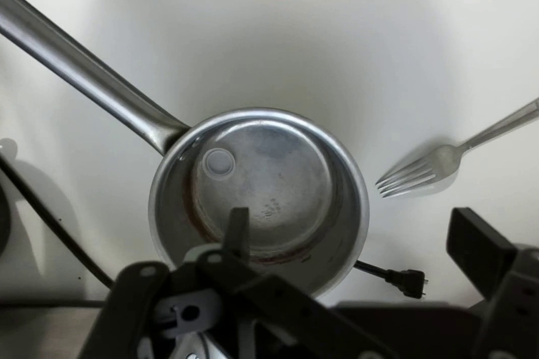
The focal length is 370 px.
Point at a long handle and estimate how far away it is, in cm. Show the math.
Location: (5, 11)
Edges: (60, 77), (83, 46)
Span in the image = sqrt((83 - 60)**2 + (77 - 46)**2) = 39 px
Real span ~ 2.3 cm
Depth = focal length * real span / span in the image = 370 * 2.3 / 39 = 21.8 cm
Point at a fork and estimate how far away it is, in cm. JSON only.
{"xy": [436, 165], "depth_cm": 33.1}
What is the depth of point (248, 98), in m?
0.323
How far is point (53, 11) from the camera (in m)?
0.304
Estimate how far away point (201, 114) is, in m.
0.326
